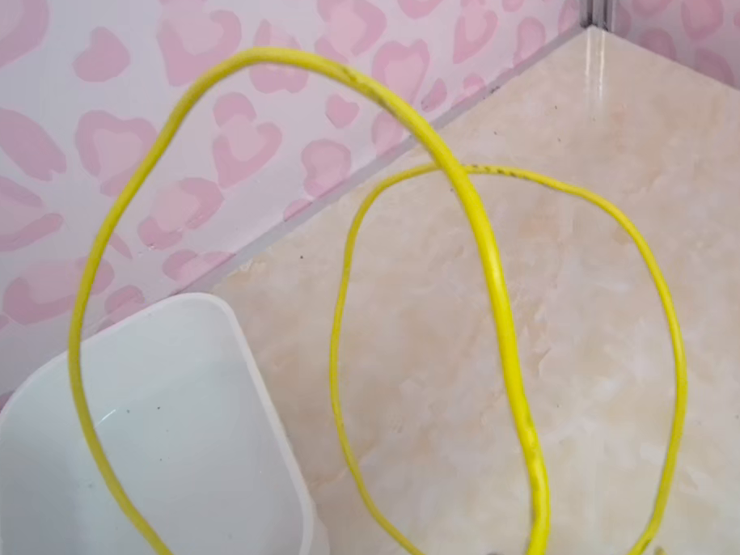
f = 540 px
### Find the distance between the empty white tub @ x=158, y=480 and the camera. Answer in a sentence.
The estimated depth of the empty white tub @ x=158, y=480 from the camera is 44.8cm.

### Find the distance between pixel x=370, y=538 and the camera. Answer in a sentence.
The estimated depth of pixel x=370, y=538 from the camera is 37.2cm.

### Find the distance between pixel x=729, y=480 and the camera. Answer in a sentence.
The estimated depth of pixel x=729, y=480 from the camera is 31.0cm.

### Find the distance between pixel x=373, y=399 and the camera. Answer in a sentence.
The estimated depth of pixel x=373, y=399 from the camera is 43.2cm.

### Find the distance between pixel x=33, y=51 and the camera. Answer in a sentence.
The estimated depth of pixel x=33, y=51 from the camera is 44.1cm.

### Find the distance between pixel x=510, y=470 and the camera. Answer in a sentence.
The estimated depth of pixel x=510, y=470 from the camera is 36.5cm.

